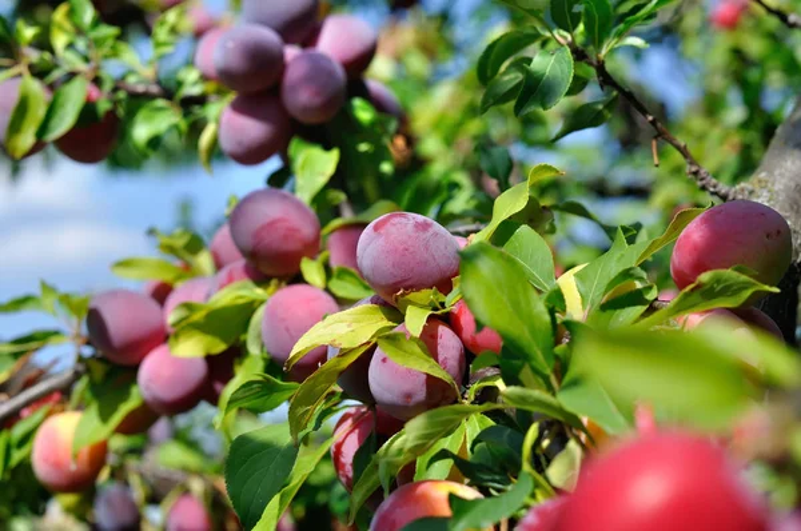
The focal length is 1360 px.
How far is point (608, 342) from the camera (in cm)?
30.5
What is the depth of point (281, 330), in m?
0.619
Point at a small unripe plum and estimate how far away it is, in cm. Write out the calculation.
Location: (733, 243)
Edge pixels: (673, 252), (790, 235)
Apparent size = √((790 - 673)² + (252 - 235)²) = 118 px
Real size ≈ 4.3 cm
Distance = focal length × real size / apparent size = 1360 × 4.3 / 118 = 49.6 cm
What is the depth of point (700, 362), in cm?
30.5
